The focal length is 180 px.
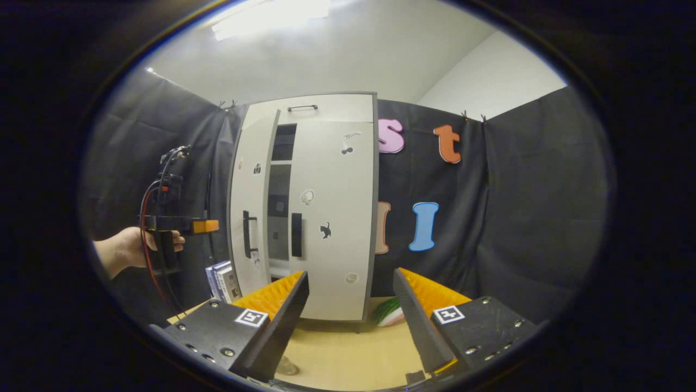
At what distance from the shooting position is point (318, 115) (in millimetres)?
549

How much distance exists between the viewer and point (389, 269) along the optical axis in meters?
0.913

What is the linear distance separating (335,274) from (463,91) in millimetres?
2276

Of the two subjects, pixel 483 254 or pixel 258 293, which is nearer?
pixel 258 293

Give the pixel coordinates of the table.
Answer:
[348,348]

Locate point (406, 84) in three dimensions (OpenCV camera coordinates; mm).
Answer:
(891, -2026, 2034)

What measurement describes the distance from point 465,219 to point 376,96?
0.883 metres

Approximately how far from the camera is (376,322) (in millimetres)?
614

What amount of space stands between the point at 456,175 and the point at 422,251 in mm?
552

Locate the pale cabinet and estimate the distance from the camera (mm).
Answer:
(326,117), 548 mm

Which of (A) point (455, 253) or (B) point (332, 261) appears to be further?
(A) point (455, 253)

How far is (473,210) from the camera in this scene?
0.873 meters

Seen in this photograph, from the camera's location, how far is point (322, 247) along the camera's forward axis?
19.84 inches

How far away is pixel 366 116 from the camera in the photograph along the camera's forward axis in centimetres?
54.9

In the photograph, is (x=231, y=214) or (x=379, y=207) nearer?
(x=231, y=214)

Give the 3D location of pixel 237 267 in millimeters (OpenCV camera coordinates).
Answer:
(-414, 282, 511)

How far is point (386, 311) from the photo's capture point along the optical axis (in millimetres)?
646

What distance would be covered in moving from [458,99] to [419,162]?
1.463 m

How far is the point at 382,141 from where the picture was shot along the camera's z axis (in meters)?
0.895
